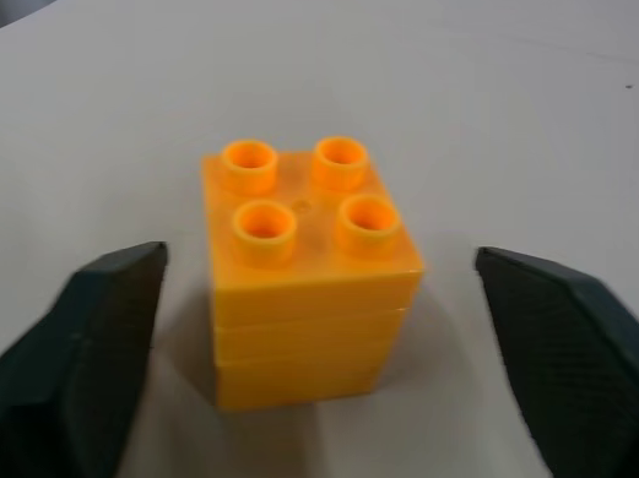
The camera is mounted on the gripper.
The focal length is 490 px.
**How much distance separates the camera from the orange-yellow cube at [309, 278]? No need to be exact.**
Approximately 8 centimeters.

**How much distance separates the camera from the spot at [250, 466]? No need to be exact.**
Approximately 9 centimeters.

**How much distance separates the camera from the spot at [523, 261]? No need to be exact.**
Approximately 9 centimeters.

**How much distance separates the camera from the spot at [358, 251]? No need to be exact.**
Approximately 8 centimeters.

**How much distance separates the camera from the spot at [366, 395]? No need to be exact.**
Approximately 10 centimeters.

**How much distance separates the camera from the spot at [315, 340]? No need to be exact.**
Approximately 9 centimeters.

